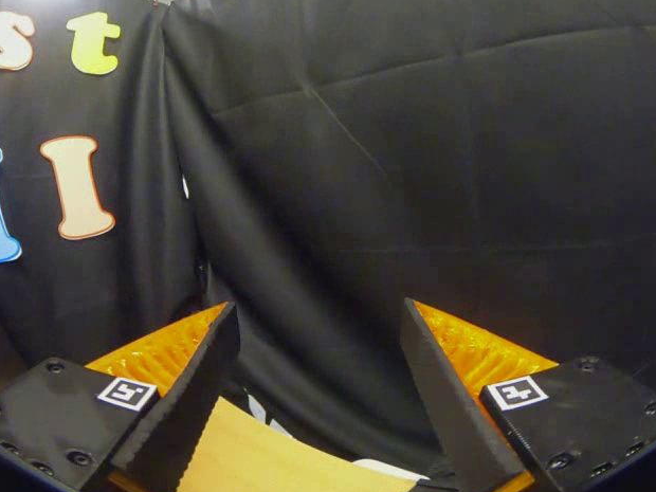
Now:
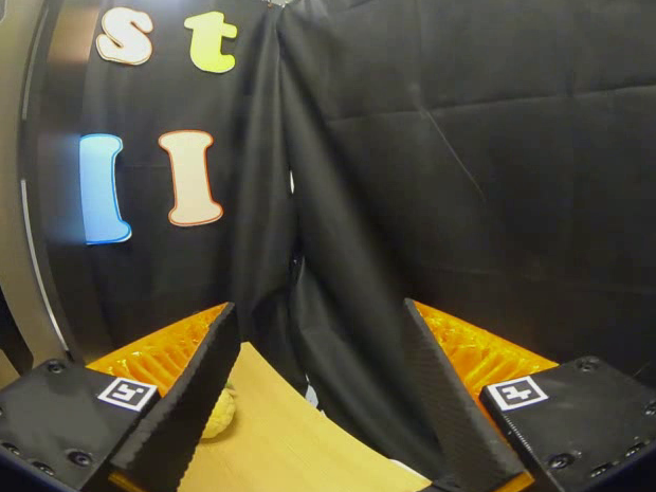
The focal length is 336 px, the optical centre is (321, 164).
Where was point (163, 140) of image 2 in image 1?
[45, 148]
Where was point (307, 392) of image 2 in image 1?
[247, 402]
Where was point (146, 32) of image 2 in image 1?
[27, 35]
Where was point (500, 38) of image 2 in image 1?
[384, 8]
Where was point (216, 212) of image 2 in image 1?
[108, 221]
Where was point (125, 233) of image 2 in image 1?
[15, 250]
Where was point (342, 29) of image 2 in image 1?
[225, 18]
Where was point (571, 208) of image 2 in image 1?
[479, 169]
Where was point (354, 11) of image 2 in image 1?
out of view
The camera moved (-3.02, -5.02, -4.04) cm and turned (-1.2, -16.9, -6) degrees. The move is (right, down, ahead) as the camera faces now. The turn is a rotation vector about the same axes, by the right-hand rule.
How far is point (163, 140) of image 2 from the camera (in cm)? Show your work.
Same point in image 1: (45, 148)
Lens distortion: too large to triangulate
Depth by eye: about 89.9 cm
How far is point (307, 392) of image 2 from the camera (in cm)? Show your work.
Same point in image 1: (247, 402)
Lens distortion: too large to triangulate
Depth by eye: about 101.5 cm
